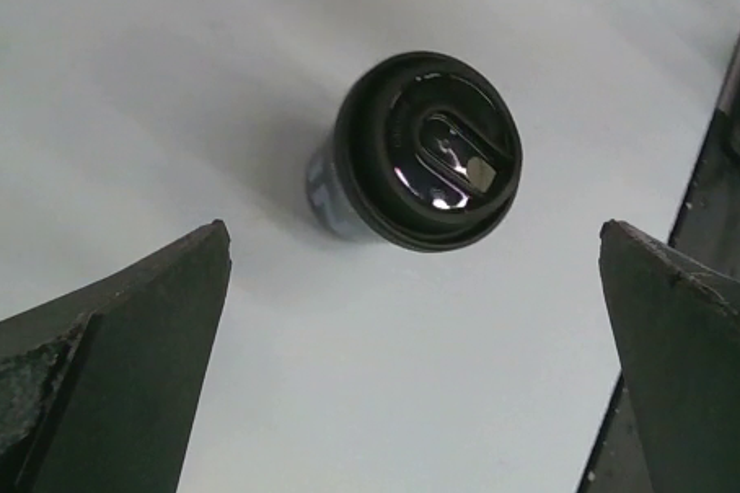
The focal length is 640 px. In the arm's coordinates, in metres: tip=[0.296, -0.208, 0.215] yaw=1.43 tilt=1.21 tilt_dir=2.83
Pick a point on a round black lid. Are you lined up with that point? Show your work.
Round black lid: at (434, 136)
Where the gripper would land, going straight down: (249, 304)
Gap right in the image: about 0.053 m
Gap up in the image: about 0.064 m
Image right, in the arm's axes = (cos(yaw), sin(yaw)) = (cos(1.43), sin(1.43)) = (0.140, 0.990)
Image up, in the arm's axes = (-sin(yaw), cos(yaw)) = (-0.990, 0.140)
Move = gap right * image right + gap up * image up = 0.053 * (0.140, 0.990) + 0.064 * (-0.990, 0.140) = (-0.056, 0.061) m
Goal = tip + move = (0.296, -0.208) + (-0.056, 0.061) = (0.240, -0.147) m
Length of the move = sqrt((-0.056)^2 + 0.061^2) = 0.083 m
Lined up (within 0.02 m)? 0.083 >= 0.02, so no
